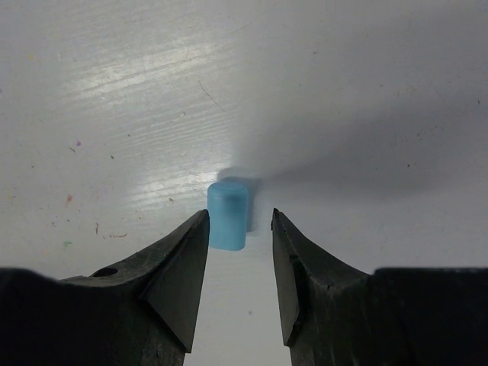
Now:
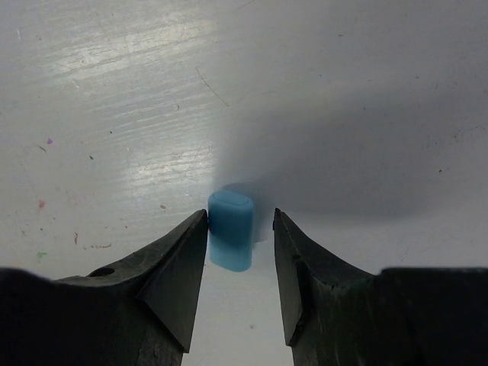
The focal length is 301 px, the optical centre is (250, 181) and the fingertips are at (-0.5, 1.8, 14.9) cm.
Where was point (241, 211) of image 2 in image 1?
[237, 197]
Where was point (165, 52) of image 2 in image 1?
[173, 69]
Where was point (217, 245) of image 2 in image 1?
[216, 231]
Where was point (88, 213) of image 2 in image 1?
[107, 206]
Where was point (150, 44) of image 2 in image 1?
[162, 63]
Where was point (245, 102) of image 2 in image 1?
[239, 108]
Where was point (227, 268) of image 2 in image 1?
[225, 250]
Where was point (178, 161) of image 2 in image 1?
[184, 159]
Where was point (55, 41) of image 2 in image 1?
[87, 62]
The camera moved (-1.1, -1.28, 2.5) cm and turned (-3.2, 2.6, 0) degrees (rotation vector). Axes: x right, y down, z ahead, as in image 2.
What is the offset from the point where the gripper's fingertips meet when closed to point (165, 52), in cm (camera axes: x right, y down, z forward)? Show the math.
Same point in image 1: (173, 69)
Lens distortion: small
Without the rotation = (173, 69) rotated by (3.2, -2.6, 0) degrees = (156, 48)
Shift in x = 156 - 165 = -9 px, too small to triangulate
Estimated depth: about 13.1 cm
Right of the camera = (x - centre x) * depth / focal length = (165 - 250) * 13.1 / 301 = -3.7 cm
Down from the camera = (y - centre y) * depth / focal length = (52 - 181) * 13.1 / 301 = -5.6 cm
Offset = (right, down, depth) - fingertips = (-3.7, -5.6, 13.1) - (-0.5, 1.8, 14.9) = (-3.2, -7.4, -1.8) cm
Is that point where the fingertips would close? no
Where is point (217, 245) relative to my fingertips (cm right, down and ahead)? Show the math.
Same point in image 1: (216, 231)
Lens distortion: small
Without the rotation = (216, 231) rotated by (3.2, -2.6, 0) degrees = (202, 214)
Shift in y = 214 - 245 = -31 px
Pixels from centre = 214 - 181 = 33 px
Depth = (focal length * move down - pixels from centre * move ahead) / shift = (301 * (-1.28) - 33 * 2.5) / (-31) = (-385.28 - 82.5) / (-31) = -467.78 / (-31) = 15.1 cm
Right of the camera = (x - centre x) * depth / focal length = (217 - 250) * 15.1 / 301 = -1.7 cm
Down from the camera = (y - centre y) * depth / focal length = (245 - 181) * 15.1 / 301 = 3.2 cm
Offset = (right, down, depth) - fingertips = (-1.7, 3.2, 15.1) - (-0.5, 1.8, 14.9) = (-1.2, 1.4, 0.2) cm
Is that point where the fingertips would close? yes
